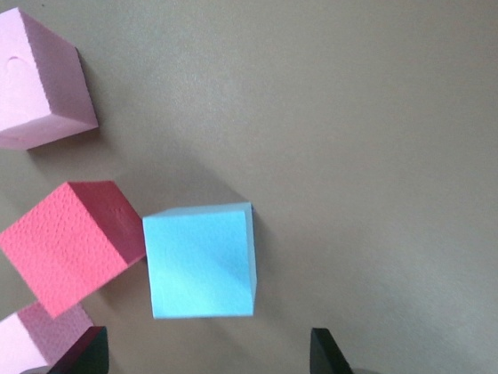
Robot, how far up or down in your own frame do you need to shift to line up with the pink cube at (19, 79), in inches? No need to be exact. Answer: 5 inches up
How much space is there between your fingertips and the red block at (68, 244), in inches? No need to be exact. Answer: 4 inches
Align with the pink cube at (19, 79): left or right? Answer: Left
